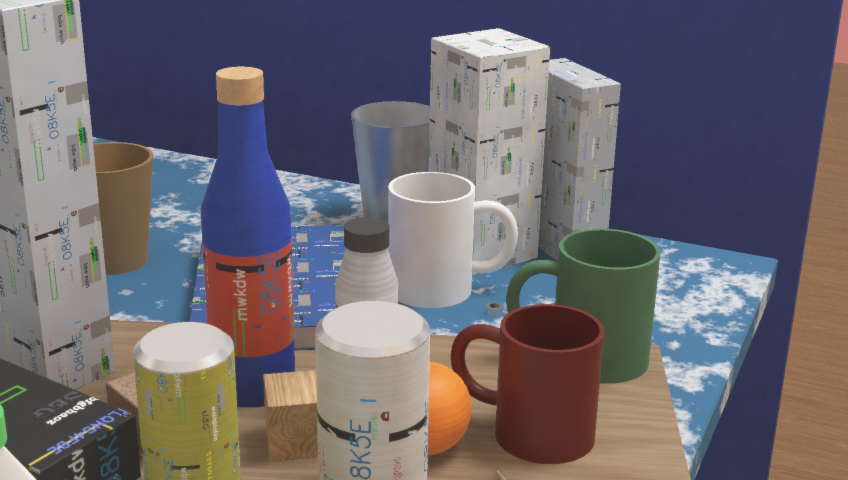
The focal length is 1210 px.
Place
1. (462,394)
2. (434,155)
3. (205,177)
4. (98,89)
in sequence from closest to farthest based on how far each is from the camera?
(462,394)
(434,155)
(205,177)
(98,89)

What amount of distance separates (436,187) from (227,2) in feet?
1.579

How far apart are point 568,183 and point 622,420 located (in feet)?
0.875

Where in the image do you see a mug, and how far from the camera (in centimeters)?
[541,380], 75.7 centimeters

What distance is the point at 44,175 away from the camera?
78.6cm

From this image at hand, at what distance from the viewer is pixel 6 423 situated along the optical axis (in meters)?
0.679

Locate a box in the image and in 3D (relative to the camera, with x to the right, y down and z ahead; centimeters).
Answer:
[577, 152], at (12.9, -7.4, 101.3)

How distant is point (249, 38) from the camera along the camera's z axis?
4.509 feet

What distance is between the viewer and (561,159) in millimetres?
1038

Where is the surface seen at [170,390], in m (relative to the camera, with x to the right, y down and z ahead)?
(-0.132, 0.078, 0.626)

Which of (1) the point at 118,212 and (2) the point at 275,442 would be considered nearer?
(2) the point at 275,442

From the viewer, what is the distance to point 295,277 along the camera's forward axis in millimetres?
985

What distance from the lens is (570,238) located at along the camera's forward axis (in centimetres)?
89.3

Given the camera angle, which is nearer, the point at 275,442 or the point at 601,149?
the point at 275,442

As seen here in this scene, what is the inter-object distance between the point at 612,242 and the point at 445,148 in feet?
0.644

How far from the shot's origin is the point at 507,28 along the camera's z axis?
4.074ft

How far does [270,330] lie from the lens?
0.819 m

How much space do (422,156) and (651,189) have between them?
284 millimetres

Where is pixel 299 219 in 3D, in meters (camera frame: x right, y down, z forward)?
(-0.119, -0.020, 1.152)
